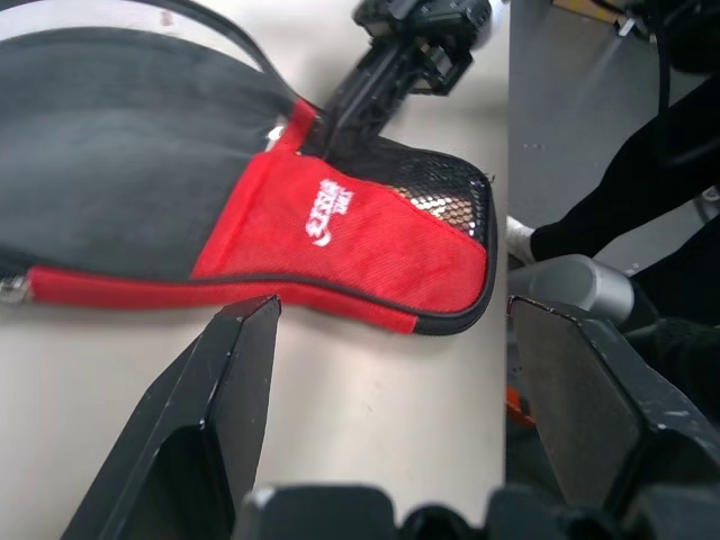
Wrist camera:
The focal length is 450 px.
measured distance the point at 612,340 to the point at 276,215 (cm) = 14.8
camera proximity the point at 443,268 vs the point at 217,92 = point at 443,268
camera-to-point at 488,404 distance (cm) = 18.5
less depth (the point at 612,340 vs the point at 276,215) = point at 612,340
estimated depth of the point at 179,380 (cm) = 6.7
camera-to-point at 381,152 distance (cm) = 23.3
